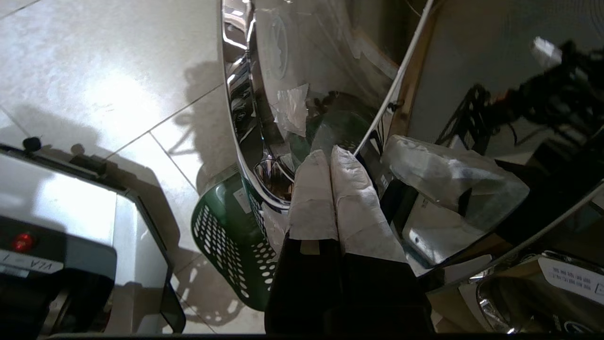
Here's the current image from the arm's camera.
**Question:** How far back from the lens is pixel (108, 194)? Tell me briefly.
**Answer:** In this image, the depth of pixel (108, 194) is roughly 0.516 m.

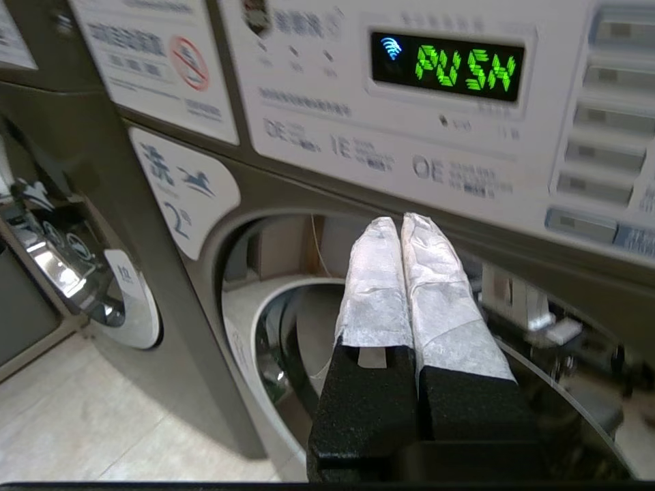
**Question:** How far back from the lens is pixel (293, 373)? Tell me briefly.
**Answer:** In this image, the depth of pixel (293, 373) is roughly 0.583 m.

